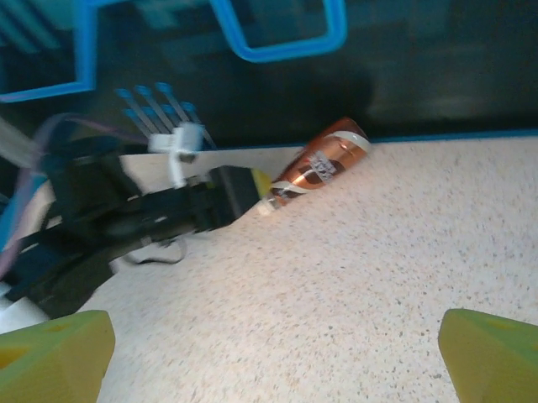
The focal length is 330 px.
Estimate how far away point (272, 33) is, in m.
0.365
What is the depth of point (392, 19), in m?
0.327
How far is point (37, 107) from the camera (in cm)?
56.6
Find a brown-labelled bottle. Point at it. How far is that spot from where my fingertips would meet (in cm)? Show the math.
Where the fingertips would meet: at (275, 326), depth ~ 9.3 cm
Brown-labelled bottle: at (342, 144), depth ~ 41.8 cm
Ahead = object depth - fingertip depth = 41.8 - 9.3 = 32.5 cm
Right of the fingertips ~ 9.0 cm
Down from the fingertips ~ -11.1 cm
Distance = sqrt(ahead**2 + right**2 + down**2) = sqrt(32.5**2 + 9.0**2 + (-11.1)**2) = 35.5 cm
